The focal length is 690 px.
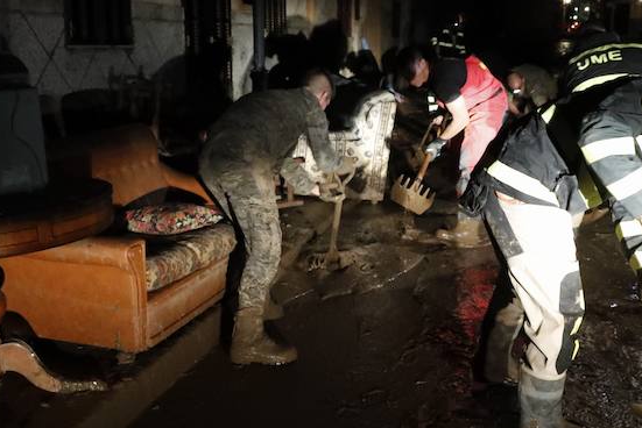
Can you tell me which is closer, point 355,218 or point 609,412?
point 609,412

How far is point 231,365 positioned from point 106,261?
1098 mm

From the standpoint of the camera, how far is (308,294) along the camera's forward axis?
5.49 meters

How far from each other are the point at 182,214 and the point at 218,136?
65 centimetres

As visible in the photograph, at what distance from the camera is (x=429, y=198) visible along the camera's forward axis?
23.9 ft

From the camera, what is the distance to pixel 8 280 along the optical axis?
3.97 meters

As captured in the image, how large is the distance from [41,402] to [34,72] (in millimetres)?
3950

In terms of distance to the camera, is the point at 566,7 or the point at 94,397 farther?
the point at 566,7

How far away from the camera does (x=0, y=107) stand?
9.45ft

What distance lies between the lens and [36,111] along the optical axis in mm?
3030

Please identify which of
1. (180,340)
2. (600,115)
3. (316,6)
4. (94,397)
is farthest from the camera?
(316,6)

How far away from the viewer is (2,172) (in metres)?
2.97

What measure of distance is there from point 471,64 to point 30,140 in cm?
506

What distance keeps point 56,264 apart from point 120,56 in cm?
454

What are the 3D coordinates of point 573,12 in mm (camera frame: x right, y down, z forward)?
(19159, -15359, 53106)

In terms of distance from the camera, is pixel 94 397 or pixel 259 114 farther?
pixel 259 114

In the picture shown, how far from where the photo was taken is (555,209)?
128 inches

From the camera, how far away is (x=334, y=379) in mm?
4104

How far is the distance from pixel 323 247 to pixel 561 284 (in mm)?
3311

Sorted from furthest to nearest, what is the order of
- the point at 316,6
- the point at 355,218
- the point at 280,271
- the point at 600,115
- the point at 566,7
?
the point at 566,7, the point at 316,6, the point at 355,218, the point at 280,271, the point at 600,115

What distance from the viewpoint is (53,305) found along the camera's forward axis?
3.90m

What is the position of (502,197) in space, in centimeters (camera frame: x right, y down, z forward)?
(88, -8, 337)

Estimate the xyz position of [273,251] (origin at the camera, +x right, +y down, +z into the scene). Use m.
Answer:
(-0.30, 0.24, 4.27)
